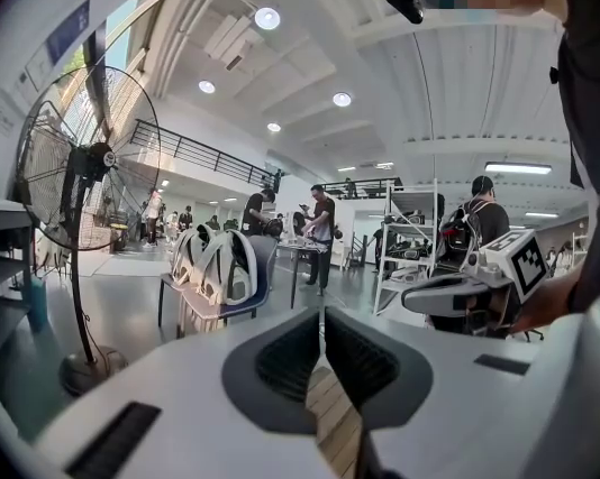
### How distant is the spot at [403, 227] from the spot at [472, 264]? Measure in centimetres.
189.1 centimetres

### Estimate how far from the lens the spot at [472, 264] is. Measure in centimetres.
17.0 centimetres

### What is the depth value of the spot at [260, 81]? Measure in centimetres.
377.5 centimetres

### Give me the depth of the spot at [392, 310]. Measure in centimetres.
218.9 centimetres

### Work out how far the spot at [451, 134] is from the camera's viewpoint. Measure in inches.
61.5 inches

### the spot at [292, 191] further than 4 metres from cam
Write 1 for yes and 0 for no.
1

